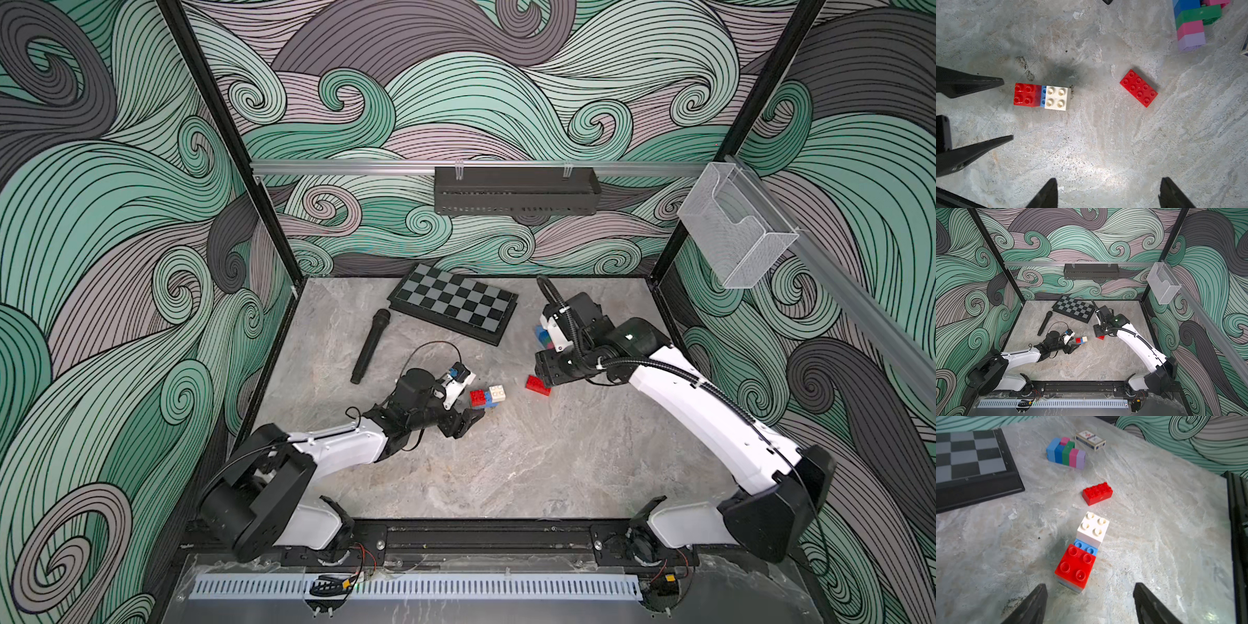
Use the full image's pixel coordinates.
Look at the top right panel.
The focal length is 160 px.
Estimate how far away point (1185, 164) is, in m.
0.290
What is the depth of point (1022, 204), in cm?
31.1
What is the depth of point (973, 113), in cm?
31.8
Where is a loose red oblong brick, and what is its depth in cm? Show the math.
Position in the image: (1138, 88)
Edge pixels: (1125, 75), (1152, 101)
Size in the image = √((1152 - 1125)² + (101 - 75)²) = 37 px
True size ≈ 6.3 cm
Depth = focal length · true size / size in the image = 160 · 6.3 / 37 = 27.2 cm
